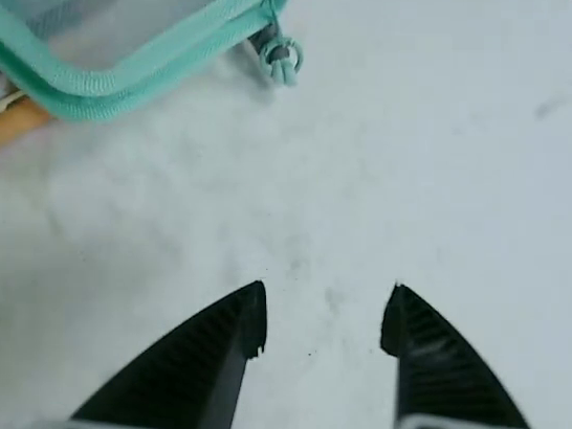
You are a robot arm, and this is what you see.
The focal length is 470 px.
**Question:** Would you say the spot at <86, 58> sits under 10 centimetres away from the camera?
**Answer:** Nope.

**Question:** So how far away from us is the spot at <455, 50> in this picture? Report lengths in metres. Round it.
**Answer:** About 0.37 metres.

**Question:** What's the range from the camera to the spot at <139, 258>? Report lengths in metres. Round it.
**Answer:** About 0.21 metres.

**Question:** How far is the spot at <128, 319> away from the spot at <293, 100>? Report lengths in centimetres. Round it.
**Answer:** About 16 centimetres.

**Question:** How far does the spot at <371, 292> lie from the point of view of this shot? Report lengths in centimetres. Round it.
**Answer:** About 26 centimetres.

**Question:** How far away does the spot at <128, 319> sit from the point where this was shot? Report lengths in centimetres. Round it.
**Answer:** About 20 centimetres.

